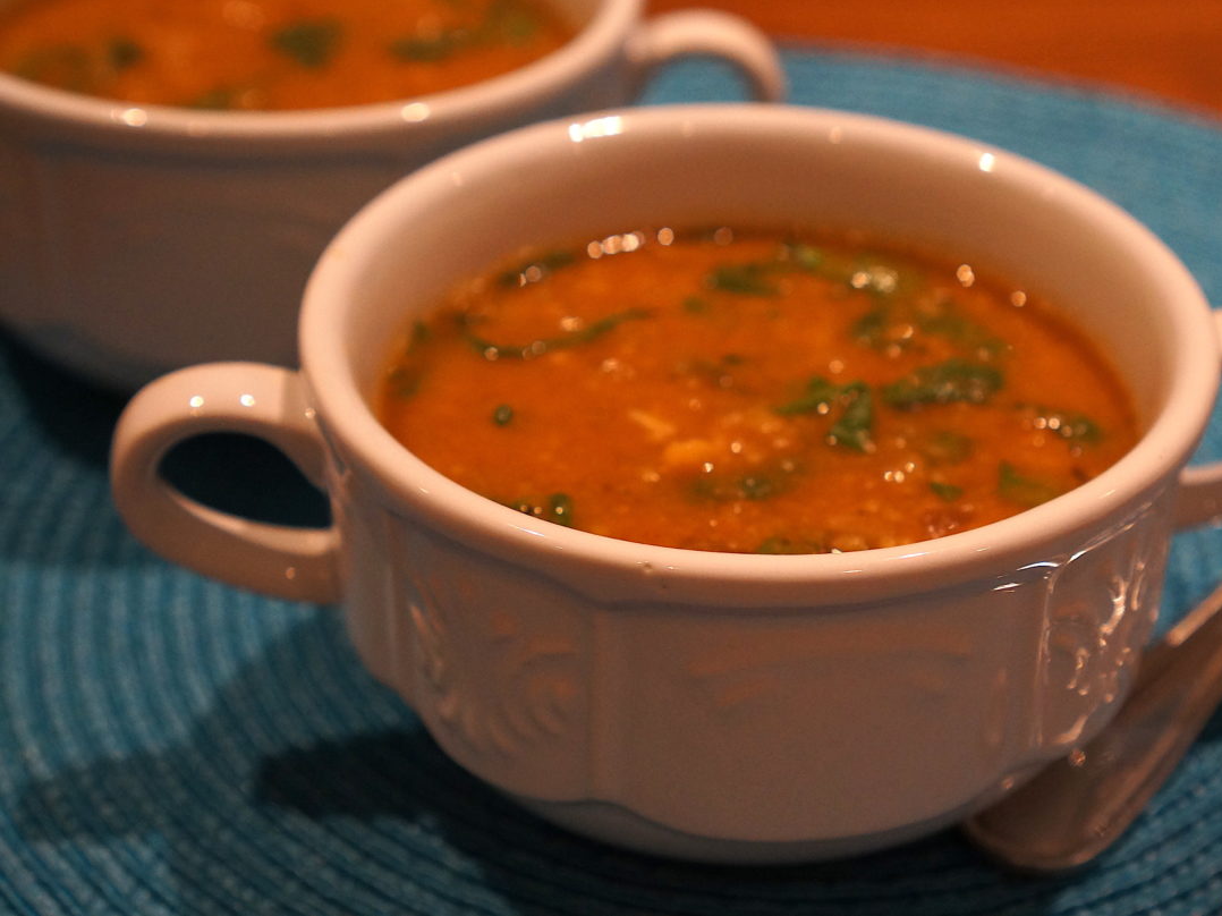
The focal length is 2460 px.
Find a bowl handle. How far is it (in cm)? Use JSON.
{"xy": [206, 525], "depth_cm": 33.5}
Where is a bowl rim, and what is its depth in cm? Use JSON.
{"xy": [756, 567], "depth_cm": 28.7}
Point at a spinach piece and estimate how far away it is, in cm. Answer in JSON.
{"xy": [549, 342], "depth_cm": 36.1}
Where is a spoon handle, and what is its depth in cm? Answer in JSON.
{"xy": [1176, 688], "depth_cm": 35.7}
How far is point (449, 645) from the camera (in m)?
0.308
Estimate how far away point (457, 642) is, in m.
0.306
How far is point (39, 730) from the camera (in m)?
0.343
